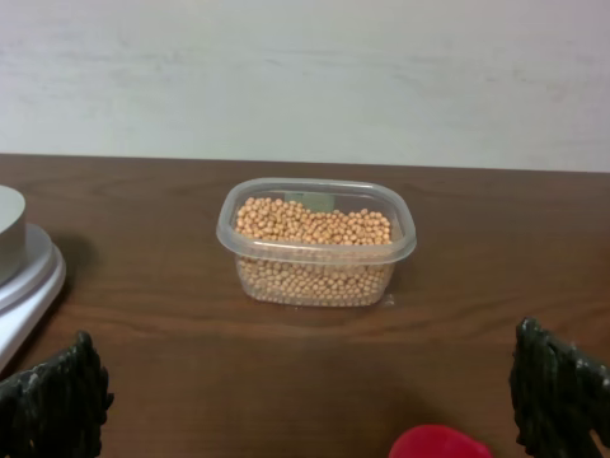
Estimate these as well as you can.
Question: I want to know how far the surface at (487, 409) is from the camera. Report lengths in cm.
Answer: 27.7 cm.

Question: Between the surface at (487, 409) and the surface at (329, 56), how far is it? Report lengths in cm.
Answer: 44.6 cm.

Question: Pick the farther one: the surface at (267, 403) or the surface at (329, 56).
Answer: The surface at (329, 56).

Question: Could you estimate how far the surface at (454, 300) is from the camera? Report lengths in cm.
Answer: 36.9 cm.

Question: does the surface at (301, 87) sit further than 30 cm away from the lens
Answer yes or no.
Answer: Yes.

